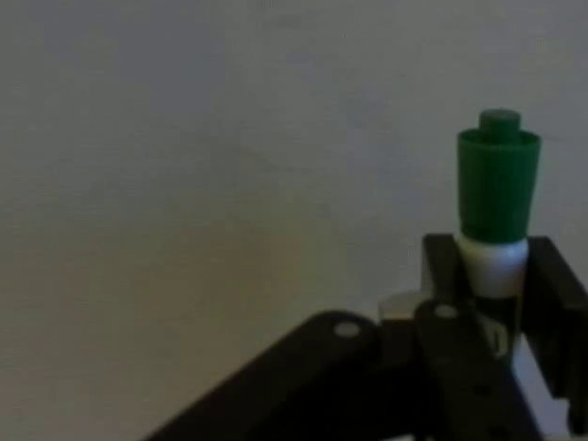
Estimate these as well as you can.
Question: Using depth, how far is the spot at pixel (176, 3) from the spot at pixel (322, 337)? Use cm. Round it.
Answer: ~14 cm

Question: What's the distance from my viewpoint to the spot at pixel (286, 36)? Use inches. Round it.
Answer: ~8 in

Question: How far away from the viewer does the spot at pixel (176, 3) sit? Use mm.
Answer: ~216 mm

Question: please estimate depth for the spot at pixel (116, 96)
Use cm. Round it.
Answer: ~23 cm

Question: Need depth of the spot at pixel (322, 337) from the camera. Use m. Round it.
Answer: ~0.12 m

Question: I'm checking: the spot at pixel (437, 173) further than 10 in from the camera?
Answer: no

